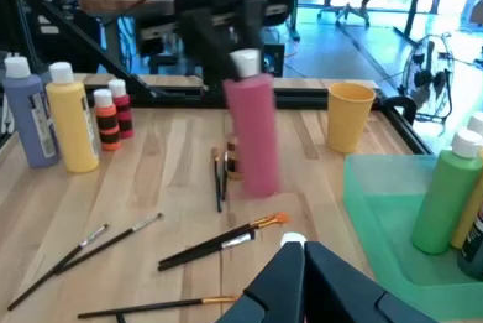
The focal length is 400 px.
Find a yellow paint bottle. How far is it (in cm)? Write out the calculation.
Pixel: (74, 130)
Opposite edges: (58, 62), (85, 171)
Apparent size = sqrt((85 - 58)**2 + (171 - 62)**2) = 112 px
Real size ~ 16.1 cm
Depth = focal length * real size / apparent size = 400 * 16.1 / 112 = 57.5 cm
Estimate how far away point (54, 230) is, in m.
0.51
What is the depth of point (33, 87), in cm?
55.8
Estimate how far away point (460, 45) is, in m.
3.99
